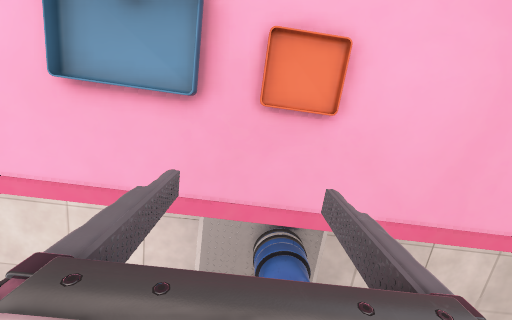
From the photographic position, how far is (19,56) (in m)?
0.370

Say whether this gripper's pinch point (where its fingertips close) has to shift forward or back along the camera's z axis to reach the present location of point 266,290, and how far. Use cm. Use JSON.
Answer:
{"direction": "back", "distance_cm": 13.8}

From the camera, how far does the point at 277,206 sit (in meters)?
0.442

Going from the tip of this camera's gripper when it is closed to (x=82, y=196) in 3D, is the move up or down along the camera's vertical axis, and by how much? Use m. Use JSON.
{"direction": "down", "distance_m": 0.038}

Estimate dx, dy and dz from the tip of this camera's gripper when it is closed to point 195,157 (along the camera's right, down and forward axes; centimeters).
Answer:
(-10.6, -3.3, 20.9)

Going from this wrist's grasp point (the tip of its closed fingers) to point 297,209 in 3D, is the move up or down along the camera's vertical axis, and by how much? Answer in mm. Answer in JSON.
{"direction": "down", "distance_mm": 66}

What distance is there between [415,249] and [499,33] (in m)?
1.273

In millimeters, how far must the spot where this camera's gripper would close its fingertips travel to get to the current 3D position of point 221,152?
220

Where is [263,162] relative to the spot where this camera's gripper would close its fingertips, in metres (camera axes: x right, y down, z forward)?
(0.017, -0.024, 0.214)

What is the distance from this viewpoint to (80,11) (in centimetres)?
35.4

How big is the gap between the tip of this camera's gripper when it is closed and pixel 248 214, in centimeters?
24.6

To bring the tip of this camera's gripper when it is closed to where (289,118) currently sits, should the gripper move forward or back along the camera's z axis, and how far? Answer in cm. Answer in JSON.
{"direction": "forward", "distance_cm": 19.6}

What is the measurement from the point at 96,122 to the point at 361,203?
19.72 inches

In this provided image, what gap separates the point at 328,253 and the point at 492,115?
1077mm

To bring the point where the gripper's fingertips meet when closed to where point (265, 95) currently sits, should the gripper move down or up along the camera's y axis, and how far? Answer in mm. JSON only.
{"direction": "up", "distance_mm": 137}

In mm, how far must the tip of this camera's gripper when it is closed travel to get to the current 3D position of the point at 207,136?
228

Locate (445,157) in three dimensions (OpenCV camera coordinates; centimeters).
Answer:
(34.8, -0.5, 42.4)

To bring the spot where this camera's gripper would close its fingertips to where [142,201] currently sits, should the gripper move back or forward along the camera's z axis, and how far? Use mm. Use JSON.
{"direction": "back", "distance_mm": 71}

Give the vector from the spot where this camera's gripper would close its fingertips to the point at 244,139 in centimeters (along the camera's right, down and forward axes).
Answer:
(-1.7, -6.5, 20.3)

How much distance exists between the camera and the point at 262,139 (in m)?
0.410
